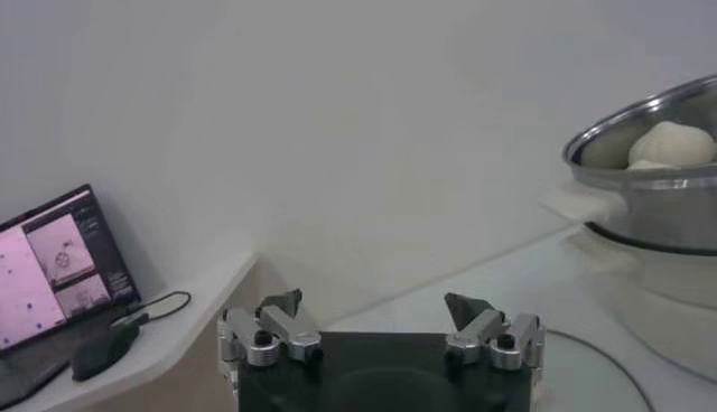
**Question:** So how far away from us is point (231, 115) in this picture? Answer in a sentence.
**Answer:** Judging by eye, point (231, 115) is 68.0 cm from the camera.

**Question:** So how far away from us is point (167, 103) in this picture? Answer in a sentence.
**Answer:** Judging by eye, point (167, 103) is 68.3 cm from the camera.

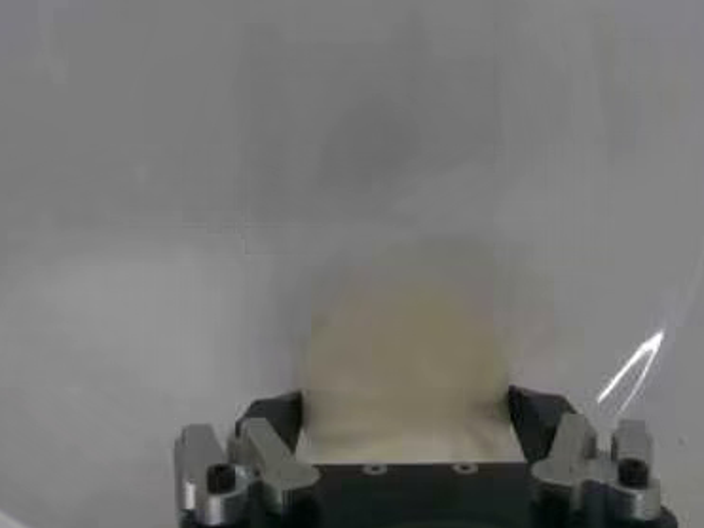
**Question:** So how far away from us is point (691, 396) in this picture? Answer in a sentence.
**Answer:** Judging by eye, point (691, 396) is 27.9 cm from the camera.

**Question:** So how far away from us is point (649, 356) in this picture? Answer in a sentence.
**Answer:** Judging by eye, point (649, 356) is 26.6 cm from the camera.

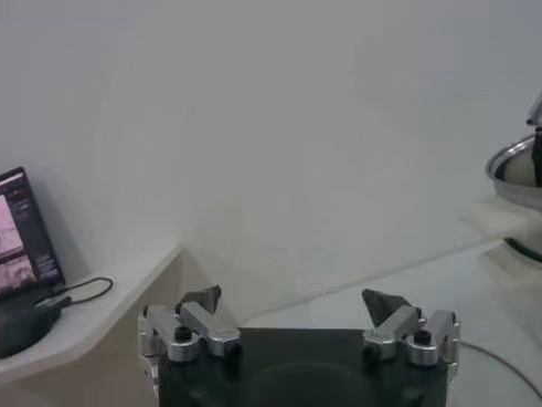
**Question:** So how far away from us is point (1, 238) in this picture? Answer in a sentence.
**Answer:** Judging by eye, point (1, 238) is 76.1 cm from the camera.

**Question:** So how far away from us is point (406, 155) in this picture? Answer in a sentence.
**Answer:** Judging by eye, point (406, 155) is 64.9 cm from the camera.

